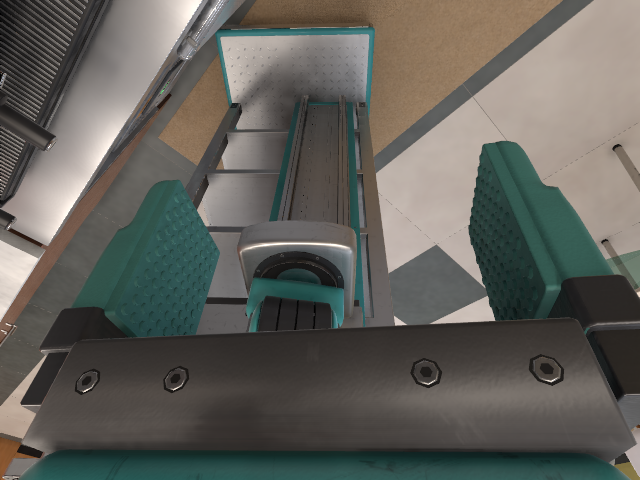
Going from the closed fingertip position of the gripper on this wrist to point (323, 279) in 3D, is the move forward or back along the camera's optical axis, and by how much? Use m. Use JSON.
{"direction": "forward", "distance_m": 0.422}

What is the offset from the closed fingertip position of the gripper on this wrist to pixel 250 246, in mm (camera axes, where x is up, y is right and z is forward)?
(-21, -99, 386)

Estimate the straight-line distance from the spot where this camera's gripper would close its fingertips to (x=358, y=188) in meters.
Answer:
0.989

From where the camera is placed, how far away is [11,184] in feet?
2.280

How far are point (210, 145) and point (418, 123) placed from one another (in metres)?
0.918

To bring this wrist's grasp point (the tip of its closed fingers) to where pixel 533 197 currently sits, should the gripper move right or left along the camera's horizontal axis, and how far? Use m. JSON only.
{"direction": "right", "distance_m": 0.048}

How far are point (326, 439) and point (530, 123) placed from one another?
1890 millimetres

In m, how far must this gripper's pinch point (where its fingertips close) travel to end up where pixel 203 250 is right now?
0.048

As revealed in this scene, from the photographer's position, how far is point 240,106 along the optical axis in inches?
57.60

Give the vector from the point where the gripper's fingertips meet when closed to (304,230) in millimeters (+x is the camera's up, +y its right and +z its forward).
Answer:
(1, -25, 390)

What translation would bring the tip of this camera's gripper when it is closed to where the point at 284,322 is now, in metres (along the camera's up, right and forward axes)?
(-0.109, -0.046, 0.314)

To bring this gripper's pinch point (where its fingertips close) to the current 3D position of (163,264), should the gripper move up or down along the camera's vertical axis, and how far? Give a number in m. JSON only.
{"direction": "down", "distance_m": 0.019}

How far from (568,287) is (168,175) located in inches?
79.15

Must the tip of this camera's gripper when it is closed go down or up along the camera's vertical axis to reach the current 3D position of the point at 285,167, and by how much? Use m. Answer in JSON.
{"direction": "up", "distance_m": 0.200}

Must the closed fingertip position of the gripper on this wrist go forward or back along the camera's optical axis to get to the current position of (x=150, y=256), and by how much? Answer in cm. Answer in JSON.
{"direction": "back", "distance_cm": 2.6}

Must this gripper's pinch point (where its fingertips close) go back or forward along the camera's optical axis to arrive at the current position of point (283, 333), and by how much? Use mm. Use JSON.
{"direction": "back", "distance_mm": 61}

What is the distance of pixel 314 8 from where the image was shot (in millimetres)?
1366

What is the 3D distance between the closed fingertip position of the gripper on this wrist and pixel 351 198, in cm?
85.3

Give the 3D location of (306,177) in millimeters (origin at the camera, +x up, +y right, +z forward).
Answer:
(175, -38, 1054)

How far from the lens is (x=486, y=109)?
1.593 meters
